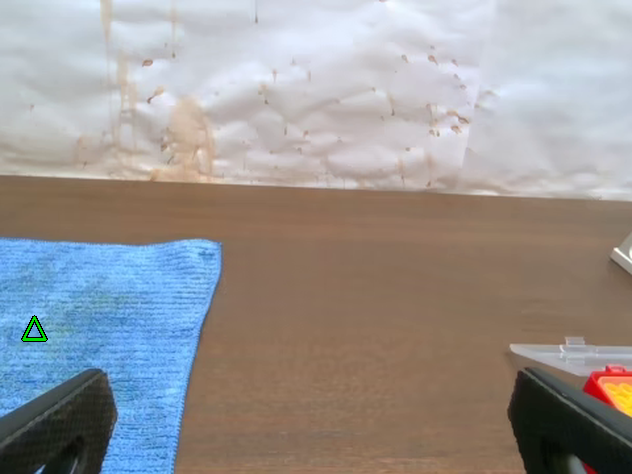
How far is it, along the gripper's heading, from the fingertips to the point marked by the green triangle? Approximately 0.189 m.
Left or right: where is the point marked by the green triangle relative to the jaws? Easy: left.
